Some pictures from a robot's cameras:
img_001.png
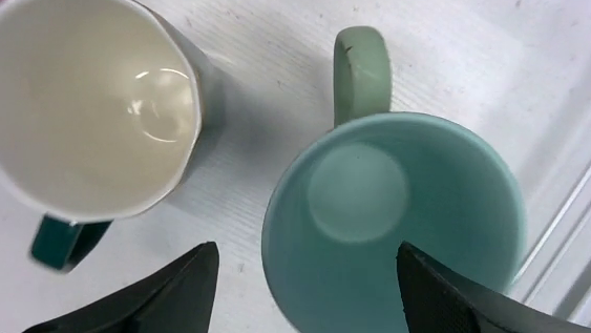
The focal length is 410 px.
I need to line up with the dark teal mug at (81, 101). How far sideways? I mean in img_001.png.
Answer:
left 9.4 centimeters
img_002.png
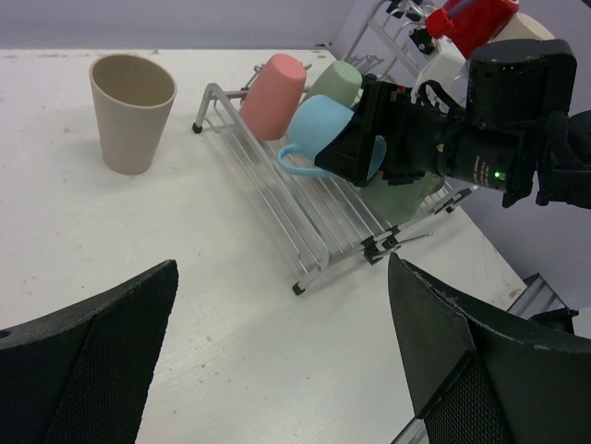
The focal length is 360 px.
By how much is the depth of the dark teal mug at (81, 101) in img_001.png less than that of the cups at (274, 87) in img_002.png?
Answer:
31.1 centimeters
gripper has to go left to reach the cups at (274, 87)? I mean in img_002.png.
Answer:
yes
